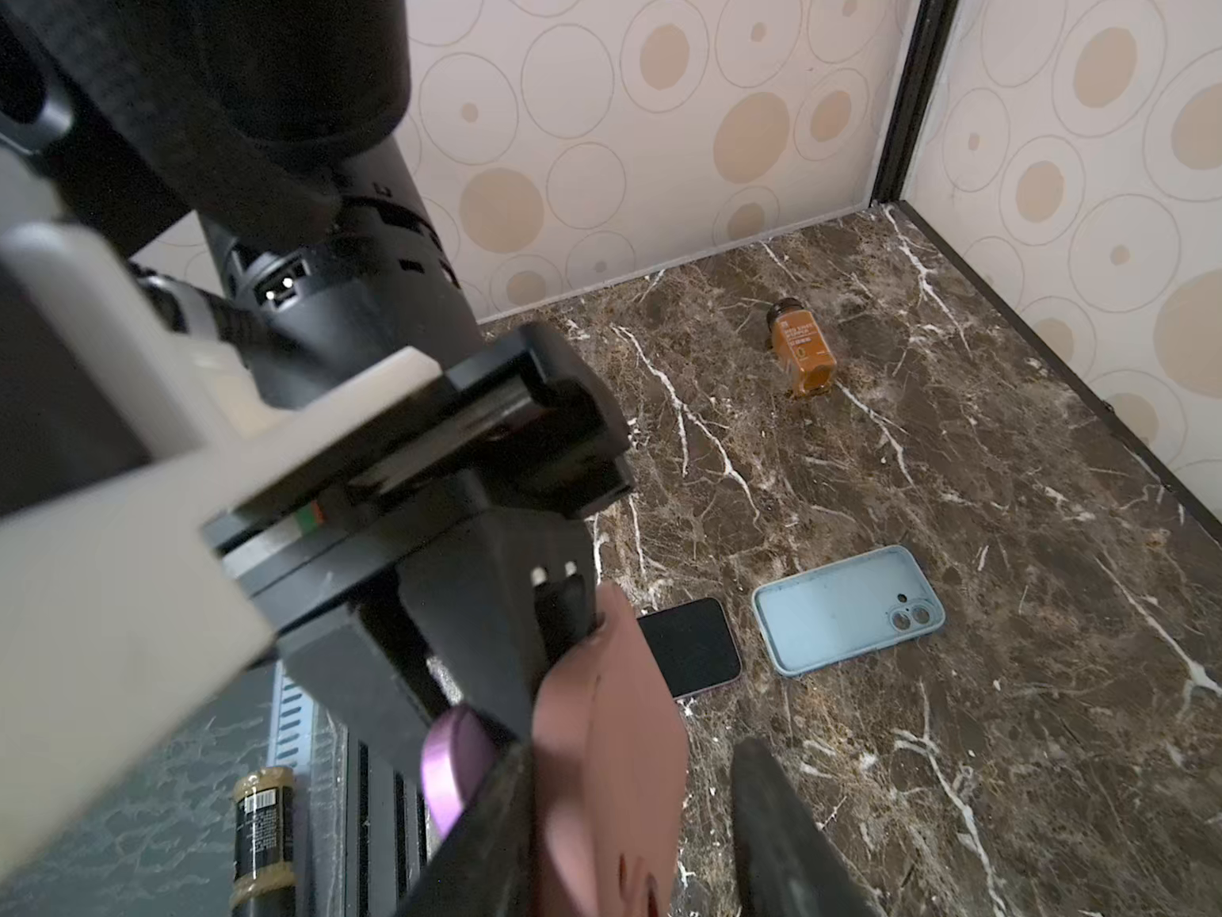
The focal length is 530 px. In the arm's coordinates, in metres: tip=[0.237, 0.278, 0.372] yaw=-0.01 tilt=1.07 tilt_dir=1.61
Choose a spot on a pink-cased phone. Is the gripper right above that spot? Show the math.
Pink-cased phone: pixel (610, 735)
Spot straight below the gripper: (631, 774)
Error right in the picture: about -0.004 m
Error up in the picture: about 0.007 m
Picture right, in the arm's axes = (cos(yaw), sin(yaw)) = (cos(-0.01), sin(-0.01)) = (1.000, -0.010)
Picture up, in the arm's axes = (-sin(yaw), cos(yaw)) = (0.010, 1.000)
Move = error right * picture right + error up * picture up = -0.004 * (1.000, -0.010) + 0.007 * (0.010, 1.000) = (-0.004, 0.007) m
Goal = tip + move = (0.237, 0.278) + (-0.004, 0.007) = (0.233, 0.285) m
Length of the move = sqrt((-0.004)^2 + 0.007^2) = 0.008 m
Lined up (within 0.02 m)? 0.008 < 0.02, so yes
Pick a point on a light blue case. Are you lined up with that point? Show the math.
Light blue case: pixel (848, 609)
Spot straight below the gripper: (631, 774)
Error right in the picture: about 0.158 m
Error up in the picture: about 0.152 m
Picture right, in the arm's axes = (cos(yaw), sin(yaw)) = (cos(-0.01), sin(-0.01)) = (1.000, -0.010)
Picture up, in the arm's axes = (-sin(yaw), cos(yaw)) = (0.010, 1.000)
Move = error right * picture right + error up * picture up = 0.158 * (1.000, -0.010) + 0.152 * (0.010, 1.000) = (0.160, 0.150) m
Goal = tip + move = (0.237, 0.278) + (0.160, 0.150) = (0.397, 0.428) m
Length of the move = sqrt(0.160^2 + 0.150^2) = 0.219 m
Lined up (within 0.02 m)? 0.219 >= 0.02, so no
